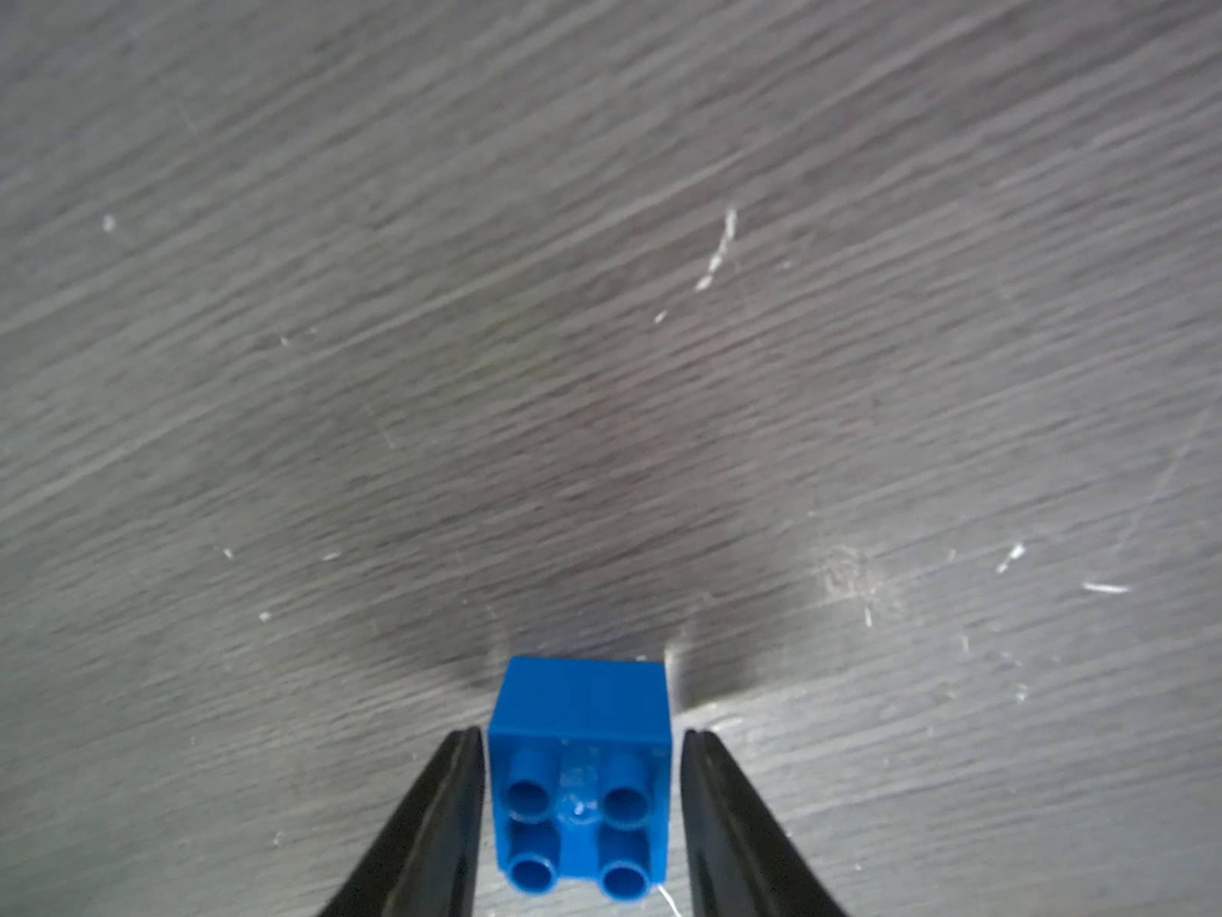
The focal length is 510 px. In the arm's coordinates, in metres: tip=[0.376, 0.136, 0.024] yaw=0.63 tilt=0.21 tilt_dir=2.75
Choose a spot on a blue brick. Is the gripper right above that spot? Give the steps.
Blue brick: at (582, 801)
Where the gripper would land: (601, 754)
Offset right in the picture ≈ -0.003 m
Offset up in the picture ≈ 0.000 m
Picture right, in the arm's axes = (cos(yaw), sin(yaw)) = (cos(0.63), sin(0.63)) = (0.808, 0.589)
Picture up, in the arm's axes = (-sin(yaw), cos(yaw)) = (-0.589, 0.808)
Move = offset right × picture right + offset up × picture up = -0.003 × (0.808, 0.589) + 0.000 × (-0.589, 0.808) = (-0.002, -0.002) m
New position = tip + move = (0.376, 0.136) + (-0.002, -0.002) = (0.374, 0.134) m
Length of the move = √((-0.002)² + (-0.002)²) = 0.003 m
Lined up (within 0.02 m)? 0.003 < 0.02, so yes
